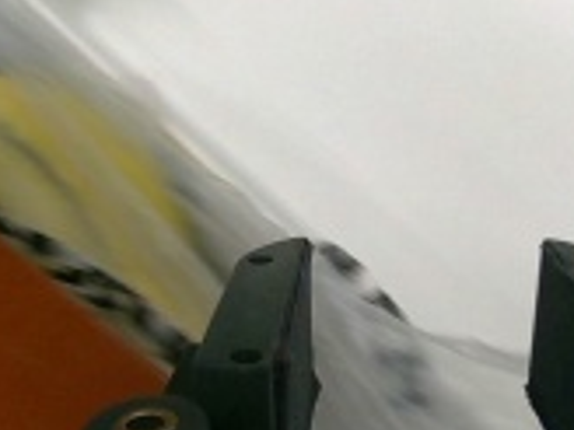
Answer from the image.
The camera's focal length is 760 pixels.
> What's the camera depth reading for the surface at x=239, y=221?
about 21.6 cm
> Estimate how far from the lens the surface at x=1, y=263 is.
about 13.1 cm
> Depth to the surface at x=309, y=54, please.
about 25.7 cm
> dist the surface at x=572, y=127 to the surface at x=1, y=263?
about 19.0 cm
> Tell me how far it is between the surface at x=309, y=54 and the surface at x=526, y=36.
about 8.1 cm
